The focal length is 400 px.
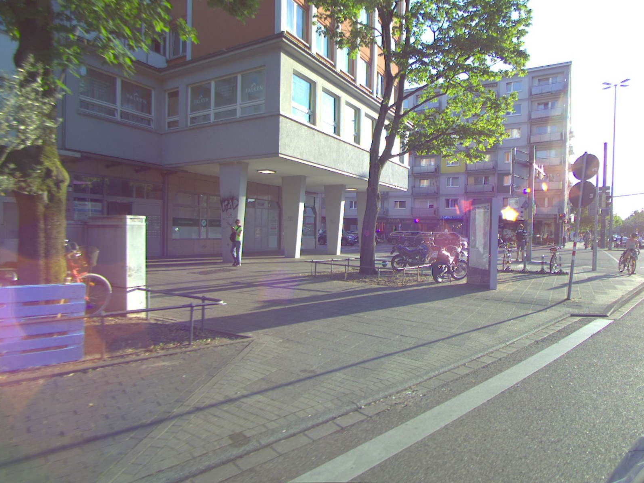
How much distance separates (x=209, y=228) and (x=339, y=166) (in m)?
7.61

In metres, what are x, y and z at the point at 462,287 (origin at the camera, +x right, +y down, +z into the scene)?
(3.53, 1.12, 9.93)

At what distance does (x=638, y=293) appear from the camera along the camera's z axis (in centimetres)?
968

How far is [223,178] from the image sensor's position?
16.7m

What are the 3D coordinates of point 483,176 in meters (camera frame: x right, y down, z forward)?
(21.53, -8.36, 52.69)

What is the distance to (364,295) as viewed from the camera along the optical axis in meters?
8.71

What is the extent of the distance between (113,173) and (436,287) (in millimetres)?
13801

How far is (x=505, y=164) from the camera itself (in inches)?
1950

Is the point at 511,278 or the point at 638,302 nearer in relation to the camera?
the point at 638,302

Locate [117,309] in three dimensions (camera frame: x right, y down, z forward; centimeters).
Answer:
(-328, 106, 654)

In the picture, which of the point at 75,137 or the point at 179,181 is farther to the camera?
the point at 179,181

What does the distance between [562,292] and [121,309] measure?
9304mm

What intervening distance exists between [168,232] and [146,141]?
13.1 ft

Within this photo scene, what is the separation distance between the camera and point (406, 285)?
1042 centimetres

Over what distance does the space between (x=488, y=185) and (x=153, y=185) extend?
139 ft

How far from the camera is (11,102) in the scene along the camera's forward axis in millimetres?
3478

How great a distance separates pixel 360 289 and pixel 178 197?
45.3ft

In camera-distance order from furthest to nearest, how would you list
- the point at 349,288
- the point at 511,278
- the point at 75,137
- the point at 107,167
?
the point at 107,167 → the point at 75,137 → the point at 511,278 → the point at 349,288

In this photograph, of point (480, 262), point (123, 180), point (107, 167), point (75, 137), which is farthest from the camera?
point (123, 180)

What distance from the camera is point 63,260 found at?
5.33 meters

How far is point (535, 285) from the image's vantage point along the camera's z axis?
10.6 metres

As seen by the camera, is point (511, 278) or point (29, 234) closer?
point (29, 234)

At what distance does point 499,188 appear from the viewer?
49.9 meters
